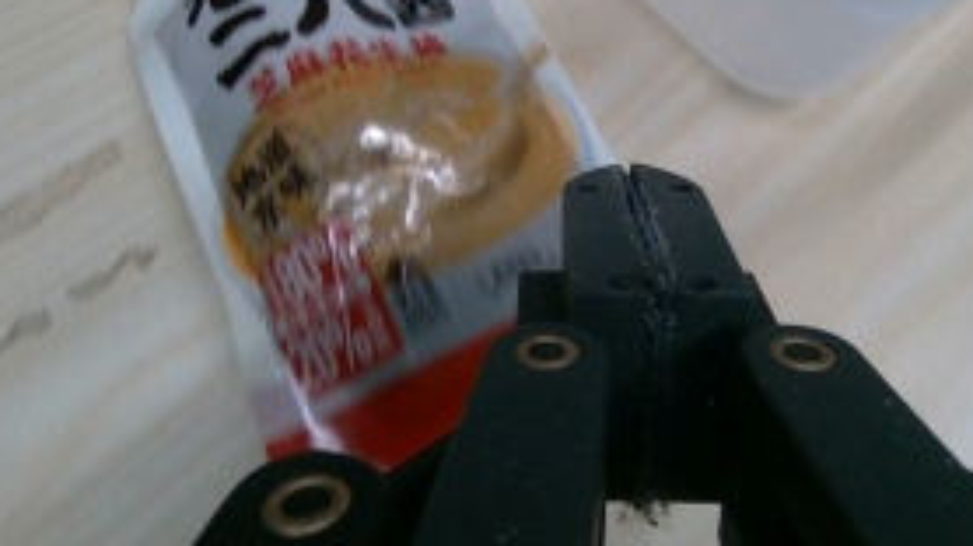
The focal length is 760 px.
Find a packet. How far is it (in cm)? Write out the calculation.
Location: (376, 127)
Edge pixels: (186, 200), (561, 73)
Apparent size = sqrt((561 - 186)**2 + (200 - 73)**2) = 396 px
True size ~ 8.9 cm
Distance = focal length * true size / apparent size = 760 * 8.9 / 396 = 17.1 cm
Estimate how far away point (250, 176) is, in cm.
15.7
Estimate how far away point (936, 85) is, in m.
0.202
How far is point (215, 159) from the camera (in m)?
0.163
